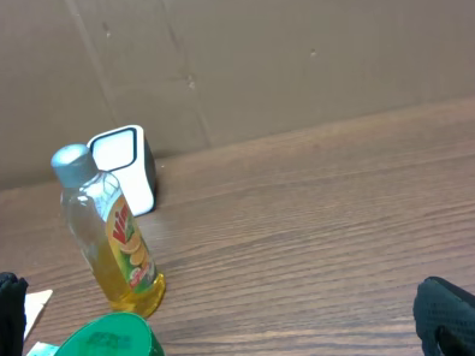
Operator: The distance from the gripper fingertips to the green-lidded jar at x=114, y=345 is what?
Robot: Close to 6.6 inches.
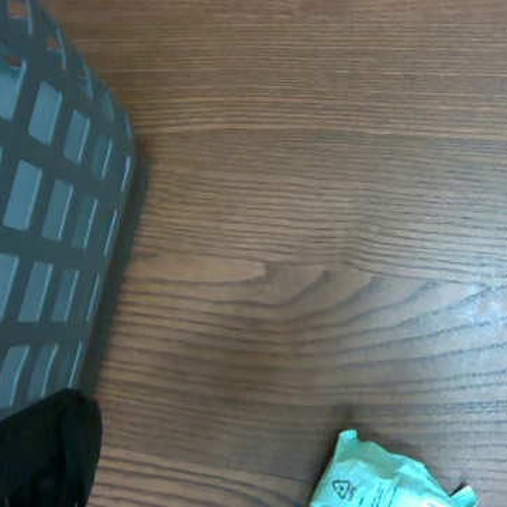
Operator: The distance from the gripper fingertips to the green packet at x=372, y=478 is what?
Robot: Close to 6.4 inches.
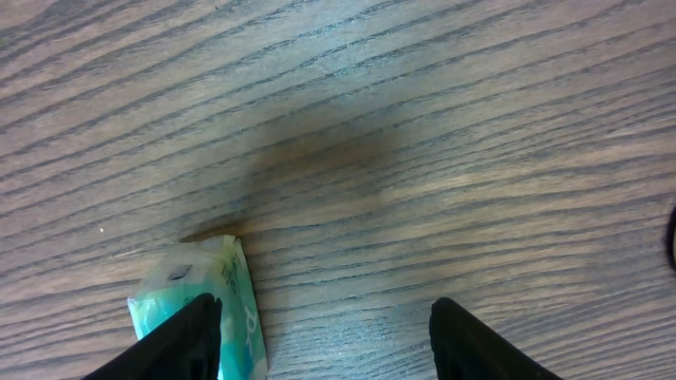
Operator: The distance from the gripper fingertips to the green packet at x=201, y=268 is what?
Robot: Close to 1.9 inches.
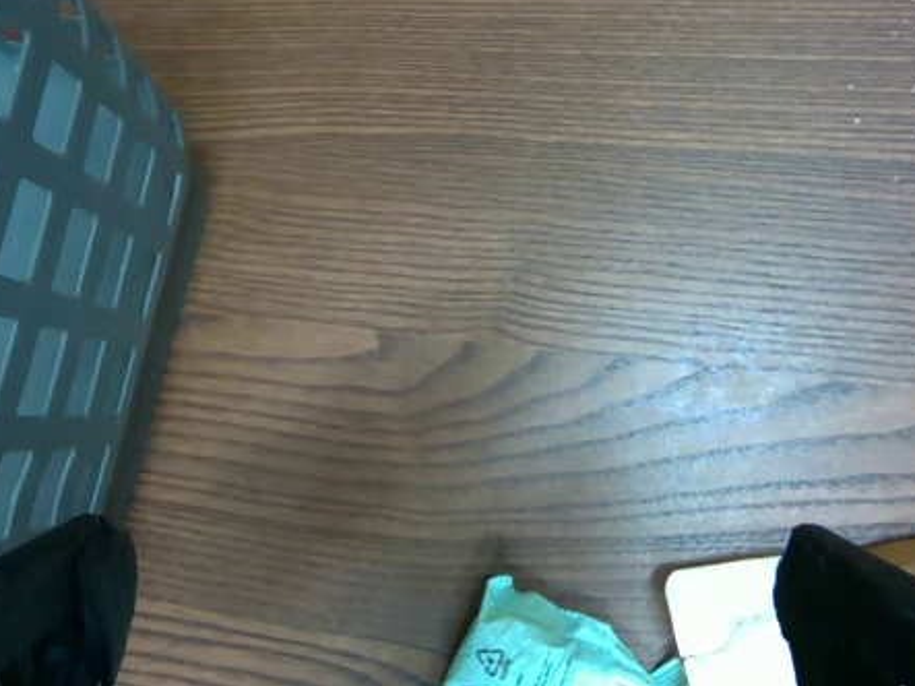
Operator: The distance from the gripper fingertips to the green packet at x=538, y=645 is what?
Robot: Close to 6.4 inches.
